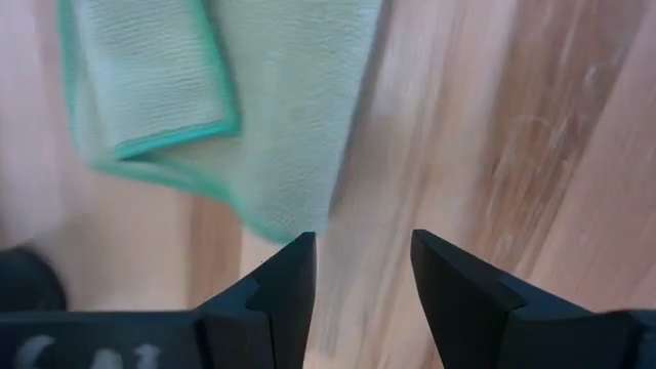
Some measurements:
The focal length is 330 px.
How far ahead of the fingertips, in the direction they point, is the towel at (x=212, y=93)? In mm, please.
53 mm
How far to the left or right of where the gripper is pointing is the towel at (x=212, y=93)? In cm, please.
6.2 cm left
